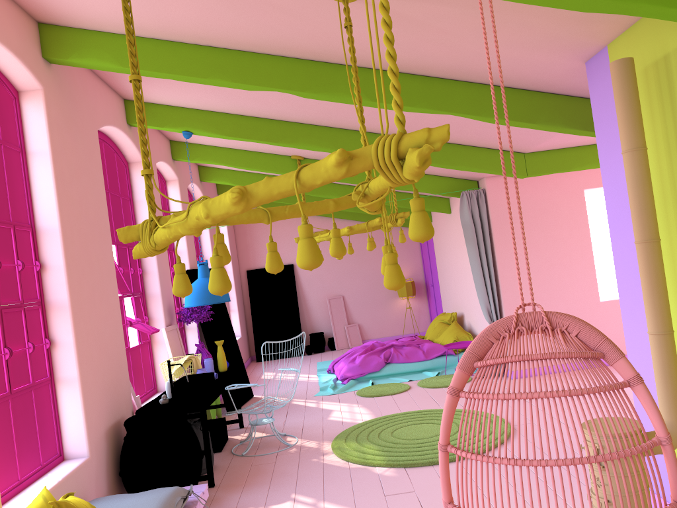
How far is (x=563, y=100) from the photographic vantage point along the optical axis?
15.6 feet

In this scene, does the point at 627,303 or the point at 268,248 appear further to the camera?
the point at 627,303

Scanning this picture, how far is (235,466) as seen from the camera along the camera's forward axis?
6087 millimetres

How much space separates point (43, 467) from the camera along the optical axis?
421 cm

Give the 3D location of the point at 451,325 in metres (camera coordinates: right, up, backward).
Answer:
(2.03, -1.15, -10.51)

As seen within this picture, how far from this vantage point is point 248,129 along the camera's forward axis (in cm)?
669

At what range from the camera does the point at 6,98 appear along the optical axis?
4408 mm

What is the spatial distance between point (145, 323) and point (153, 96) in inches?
100

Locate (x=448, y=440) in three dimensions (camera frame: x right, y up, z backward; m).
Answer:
(0.41, -0.67, -2.18)

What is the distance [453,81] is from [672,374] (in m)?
2.72

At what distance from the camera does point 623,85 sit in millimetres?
3218

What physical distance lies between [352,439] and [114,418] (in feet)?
8.16

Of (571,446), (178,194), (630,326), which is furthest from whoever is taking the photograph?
(178,194)

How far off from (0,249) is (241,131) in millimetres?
3221

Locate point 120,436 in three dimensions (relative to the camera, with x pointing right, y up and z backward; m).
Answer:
(-1.93, -1.55, -5.19)

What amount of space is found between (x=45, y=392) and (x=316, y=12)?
3.37 metres

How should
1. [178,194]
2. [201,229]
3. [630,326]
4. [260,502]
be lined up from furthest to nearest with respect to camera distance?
[178,194] > [260,502] > [630,326] > [201,229]

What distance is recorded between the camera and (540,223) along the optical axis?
27.8ft

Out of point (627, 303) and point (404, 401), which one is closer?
point (627, 303)

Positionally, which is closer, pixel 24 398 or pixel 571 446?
pixel 571 446

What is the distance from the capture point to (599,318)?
8.48 metres

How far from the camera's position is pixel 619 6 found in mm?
2744

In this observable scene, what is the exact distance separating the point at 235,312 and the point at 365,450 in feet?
25.9
